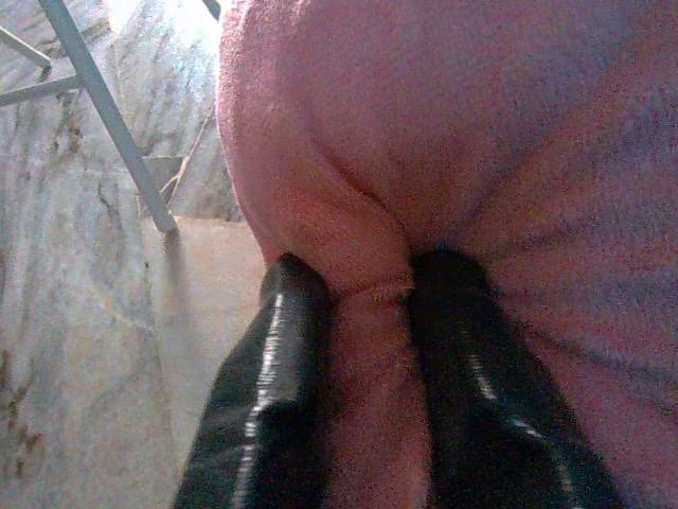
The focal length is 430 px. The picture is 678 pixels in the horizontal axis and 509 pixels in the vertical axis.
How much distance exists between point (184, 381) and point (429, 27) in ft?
1.60

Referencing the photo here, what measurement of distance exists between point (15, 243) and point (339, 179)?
780 millimetres

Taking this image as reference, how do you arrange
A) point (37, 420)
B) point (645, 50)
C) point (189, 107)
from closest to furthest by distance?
point (645, 50) < point (37, 420) < point (189, 107)

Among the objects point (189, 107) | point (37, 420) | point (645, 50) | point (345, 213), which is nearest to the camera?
point (645, 50)

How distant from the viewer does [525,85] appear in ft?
0.21

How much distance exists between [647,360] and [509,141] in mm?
43

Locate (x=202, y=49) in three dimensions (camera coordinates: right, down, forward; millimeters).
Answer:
(-233, -349, 727)

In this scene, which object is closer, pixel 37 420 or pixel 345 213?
pixel 345 213

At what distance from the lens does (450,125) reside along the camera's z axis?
71 mm

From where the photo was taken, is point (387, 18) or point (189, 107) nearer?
point (387, 18)

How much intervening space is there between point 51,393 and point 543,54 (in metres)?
0.64

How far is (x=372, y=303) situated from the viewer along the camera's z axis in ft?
0.26

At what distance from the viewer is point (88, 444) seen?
0.49 meters

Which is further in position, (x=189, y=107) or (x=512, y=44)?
(x=189, y=107)

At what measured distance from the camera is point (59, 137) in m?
0.76

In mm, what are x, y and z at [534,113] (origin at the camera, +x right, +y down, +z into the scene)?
(30, -22, 67)

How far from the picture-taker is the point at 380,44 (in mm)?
68

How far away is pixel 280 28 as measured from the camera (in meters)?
0.07

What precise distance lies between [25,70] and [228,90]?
1084 millimetres

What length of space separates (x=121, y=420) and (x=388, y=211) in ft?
1.69

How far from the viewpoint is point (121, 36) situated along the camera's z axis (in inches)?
32.76

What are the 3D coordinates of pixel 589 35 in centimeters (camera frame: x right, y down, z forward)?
(3.5, -3.2, 6.1)

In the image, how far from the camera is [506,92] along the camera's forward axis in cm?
6.6
